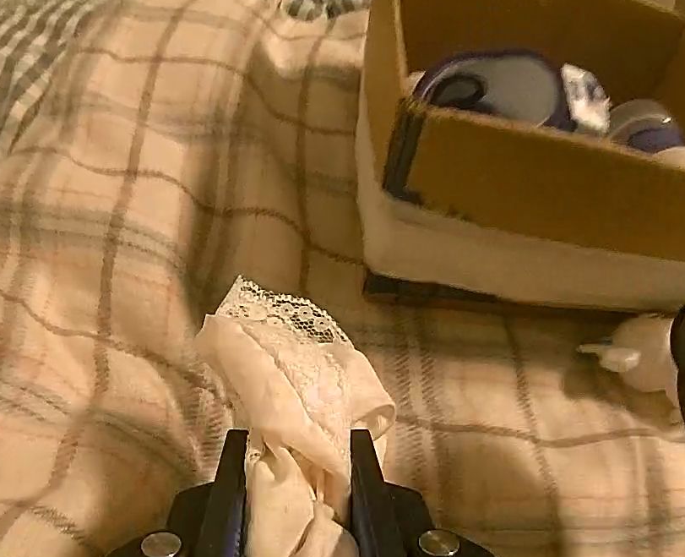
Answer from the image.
How far from the camera would you say the surface at (536,408) is?
a: 13.5 cm b: 8.6 cm c: 33.0 cm d: 21.1 cm
=> d
I'm wondering how far the surface at (217,30) is from the surface at (358,523).
a: 29.3 cm b: 14.5 cm
=> a
Find the distance between the surface at (217,30) and the camera.
a: 49.2 cm b: 28.9 cm
=> b
